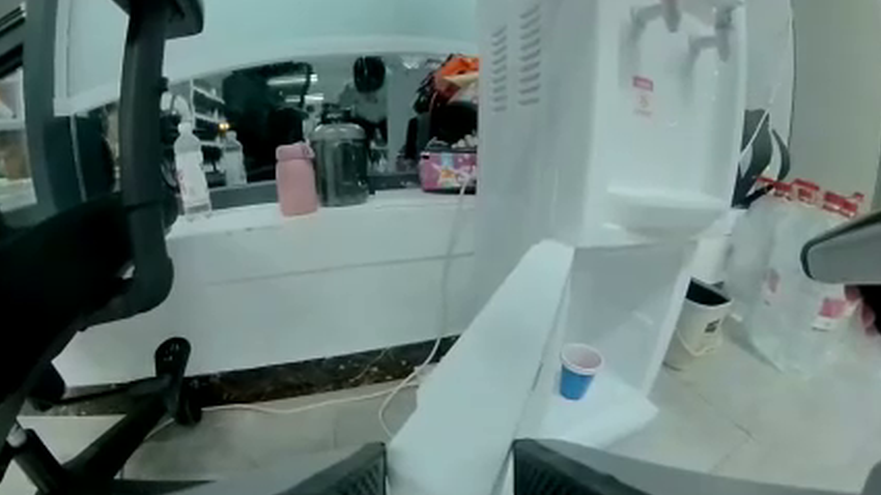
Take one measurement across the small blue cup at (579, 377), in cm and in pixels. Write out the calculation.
Real span ~ 9.1 cm
Edges: (578, 399), (583, 345)
Apparent span = sqrt((583 - 578)**2 + (399 - 345)**2) = 54 px
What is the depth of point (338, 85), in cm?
73.2
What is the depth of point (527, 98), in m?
0.328
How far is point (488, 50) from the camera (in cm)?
39.1
